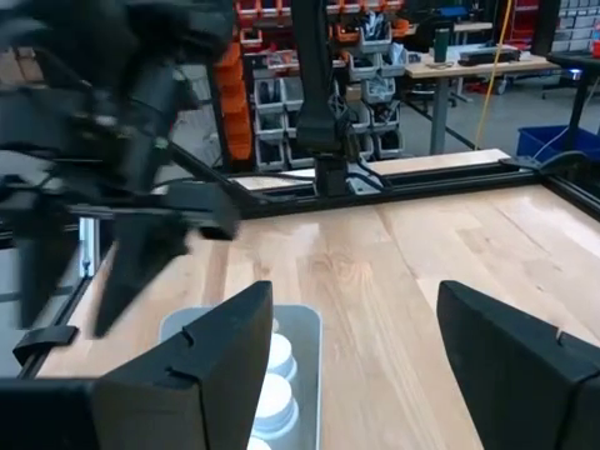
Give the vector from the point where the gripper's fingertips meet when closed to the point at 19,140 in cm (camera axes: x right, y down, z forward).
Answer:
(-16.2, -6.3, 10.6)

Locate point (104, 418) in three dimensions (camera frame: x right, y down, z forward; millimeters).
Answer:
(-18, 18, 37)

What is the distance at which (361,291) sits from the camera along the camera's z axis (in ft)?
1.571

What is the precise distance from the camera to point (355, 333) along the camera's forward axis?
0.422 meters

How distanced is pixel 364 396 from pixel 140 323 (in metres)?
0.269

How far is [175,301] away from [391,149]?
218.8 centimetres

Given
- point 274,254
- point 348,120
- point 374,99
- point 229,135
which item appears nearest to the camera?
point 274,254

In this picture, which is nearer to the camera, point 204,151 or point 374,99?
point 374,99

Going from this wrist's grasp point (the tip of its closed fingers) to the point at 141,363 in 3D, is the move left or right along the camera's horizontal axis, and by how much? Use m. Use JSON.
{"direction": "left", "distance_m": 0.039}

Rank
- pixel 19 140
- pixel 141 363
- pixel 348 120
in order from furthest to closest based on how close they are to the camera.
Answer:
pixel 348 120, pixel 19 140, pixel 141 363

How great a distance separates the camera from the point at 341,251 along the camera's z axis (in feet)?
1.828

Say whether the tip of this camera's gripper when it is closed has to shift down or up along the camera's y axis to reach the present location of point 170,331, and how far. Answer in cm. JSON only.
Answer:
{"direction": "down", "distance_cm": 7.2}

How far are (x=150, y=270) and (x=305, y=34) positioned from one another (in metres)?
0.401

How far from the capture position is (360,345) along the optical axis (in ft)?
1.330

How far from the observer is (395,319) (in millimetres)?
434

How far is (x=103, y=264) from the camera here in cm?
58.7

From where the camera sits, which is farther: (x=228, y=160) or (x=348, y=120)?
(x=228, y=160)

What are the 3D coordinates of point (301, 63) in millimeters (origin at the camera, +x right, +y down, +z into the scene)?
(3, -223, 554)

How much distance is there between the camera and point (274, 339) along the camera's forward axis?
320 mm

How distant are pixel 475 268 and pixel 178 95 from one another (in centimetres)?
39.5

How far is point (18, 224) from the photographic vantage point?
0.856ft

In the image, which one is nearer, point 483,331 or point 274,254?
point 483,331

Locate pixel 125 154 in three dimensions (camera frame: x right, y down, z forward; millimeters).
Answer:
(-110, -45, 256)

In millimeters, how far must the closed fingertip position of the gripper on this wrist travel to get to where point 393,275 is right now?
406

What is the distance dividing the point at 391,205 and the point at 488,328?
0.598 metres

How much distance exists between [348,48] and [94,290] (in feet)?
6.515

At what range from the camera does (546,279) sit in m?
0.464
